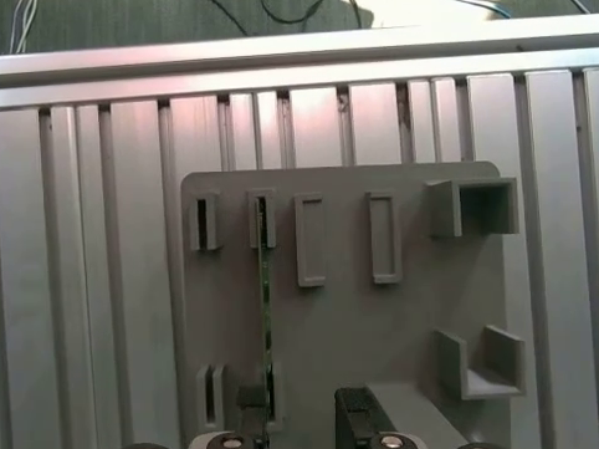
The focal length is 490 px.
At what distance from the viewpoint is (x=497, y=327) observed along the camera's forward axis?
32.6cm

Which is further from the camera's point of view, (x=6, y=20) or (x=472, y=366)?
(x=6, y=20)

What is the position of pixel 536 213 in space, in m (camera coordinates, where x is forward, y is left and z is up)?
(0.335, -0.157, 0.007)

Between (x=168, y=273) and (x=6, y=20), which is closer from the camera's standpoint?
(x=168, y=273)

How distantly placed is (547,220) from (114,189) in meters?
0.289

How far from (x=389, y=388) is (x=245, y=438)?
0.733ft

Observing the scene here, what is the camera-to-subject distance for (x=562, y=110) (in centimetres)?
33.7

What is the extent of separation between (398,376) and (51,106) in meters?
0.290

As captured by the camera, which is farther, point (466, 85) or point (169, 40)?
point (169, 40)

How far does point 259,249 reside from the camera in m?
0.299

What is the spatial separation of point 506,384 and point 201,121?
248 mm

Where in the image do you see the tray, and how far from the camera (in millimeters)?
(397, 337), 322 millimeters

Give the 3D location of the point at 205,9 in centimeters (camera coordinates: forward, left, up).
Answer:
(115.2, 22.4, 51.2)

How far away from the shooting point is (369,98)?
0.330 m

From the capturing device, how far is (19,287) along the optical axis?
31.5 cm

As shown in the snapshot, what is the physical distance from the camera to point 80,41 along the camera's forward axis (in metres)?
1.133

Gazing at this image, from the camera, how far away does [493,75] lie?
335 mm

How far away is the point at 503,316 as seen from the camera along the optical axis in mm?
327
